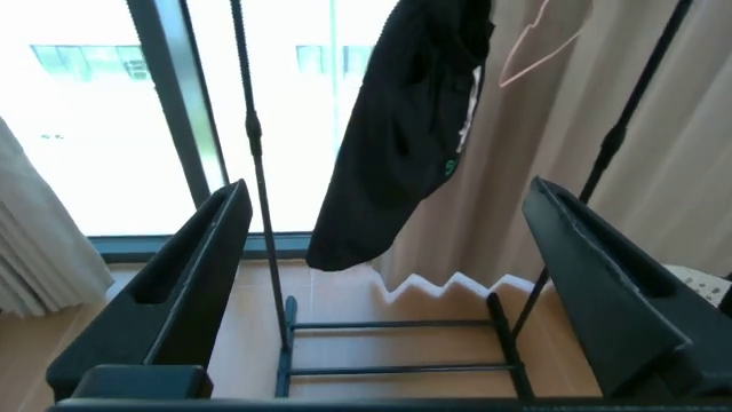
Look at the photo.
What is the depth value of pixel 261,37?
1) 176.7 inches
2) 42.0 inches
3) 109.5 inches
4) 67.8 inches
2
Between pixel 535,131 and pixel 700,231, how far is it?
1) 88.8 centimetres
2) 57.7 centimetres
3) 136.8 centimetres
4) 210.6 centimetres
1
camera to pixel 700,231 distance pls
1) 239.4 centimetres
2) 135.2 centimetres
2
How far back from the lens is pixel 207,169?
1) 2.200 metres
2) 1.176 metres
2
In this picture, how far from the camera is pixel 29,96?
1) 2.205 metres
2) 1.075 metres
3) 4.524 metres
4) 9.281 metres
2
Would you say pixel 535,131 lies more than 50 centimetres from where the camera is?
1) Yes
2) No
1
